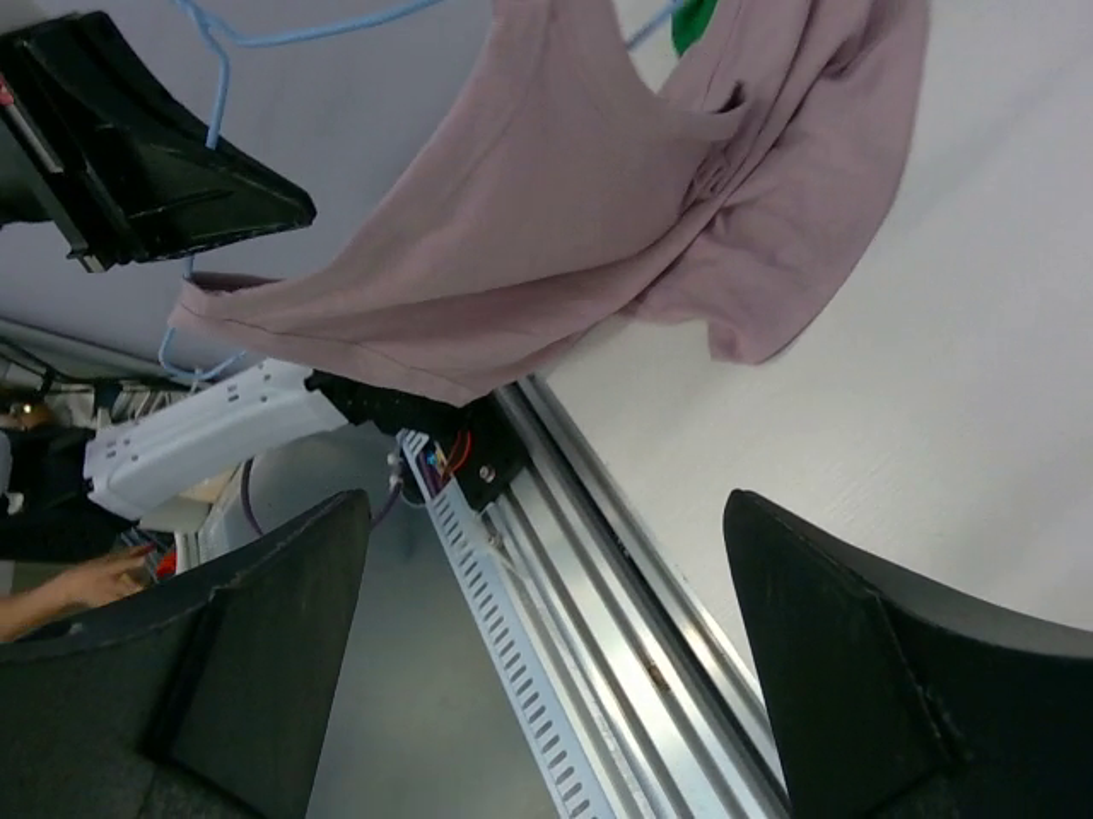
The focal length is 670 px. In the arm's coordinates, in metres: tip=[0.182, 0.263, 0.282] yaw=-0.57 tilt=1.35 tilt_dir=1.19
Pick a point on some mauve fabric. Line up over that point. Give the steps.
Mauve fabric: pixel (574, 197)
Spot straight below the gripper: (901, 612)
Error right in the image ≈ -0.088 m
Error up in the image ≈ 0.223 m
Image right, in the arm's axes = (cos(yaw), sin(yaw)) = (cos(-0.57), sin(-0.57)) = (0.842, -0.540)
Image up, in the arm's axes = (-sin(yaw), cos(yaw)) = (0.540, 0.842)
Move = error right × image right + error up × image up = -0.088 × (0.842, -0.540) + 0.223 × (0.540, 0.842) = (0.046, 0.235) m
Goal = tip + move = (0.182, 0.263) + (0.046, 0.235) = (0.228, 0.498) m
Length of the move = √(0.046² + 0.235²) = 0.239 m
Lined up before the move (within 0.02 m)? 0.239 ≥ 0.02, so no
